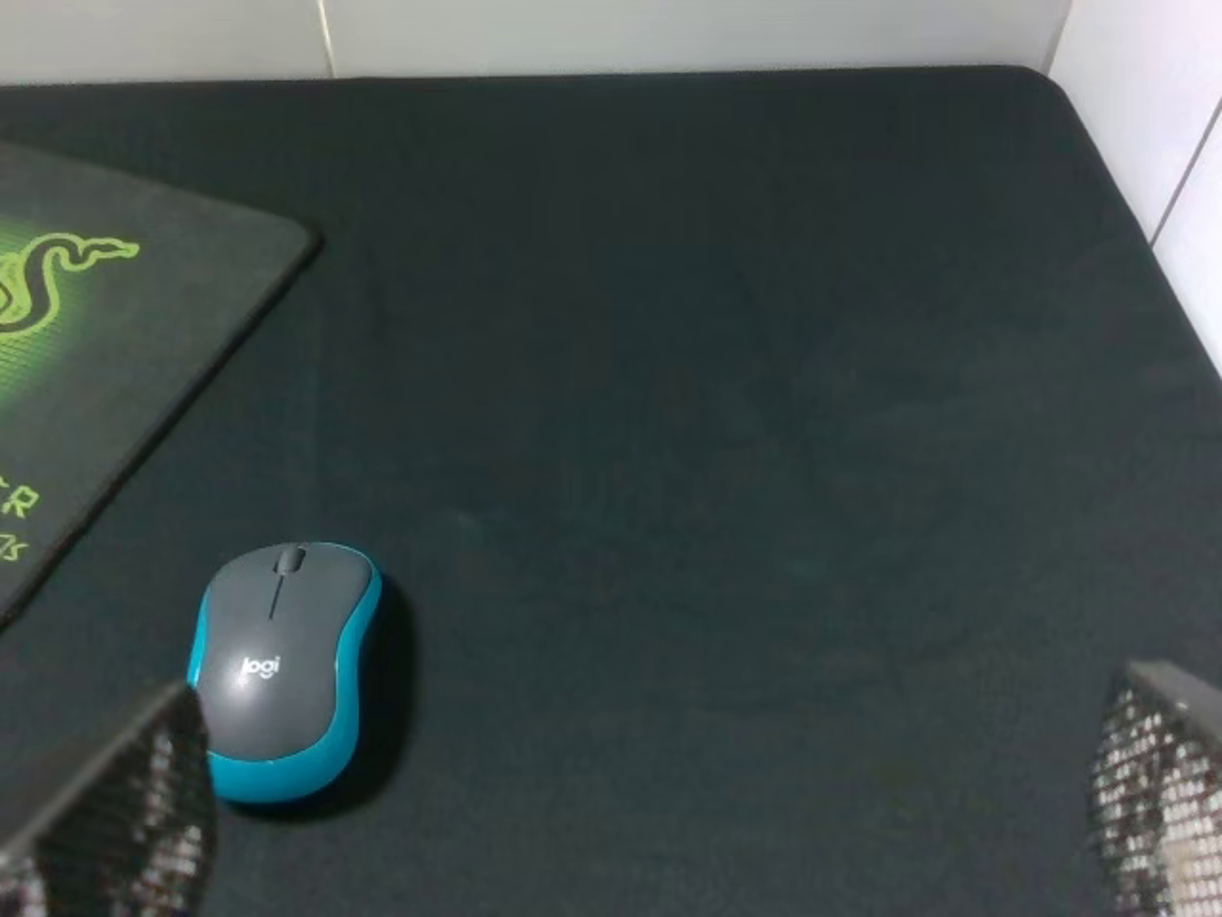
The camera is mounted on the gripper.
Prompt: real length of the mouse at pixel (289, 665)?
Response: 3.5 inches

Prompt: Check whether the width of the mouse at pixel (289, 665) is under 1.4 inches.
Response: nope

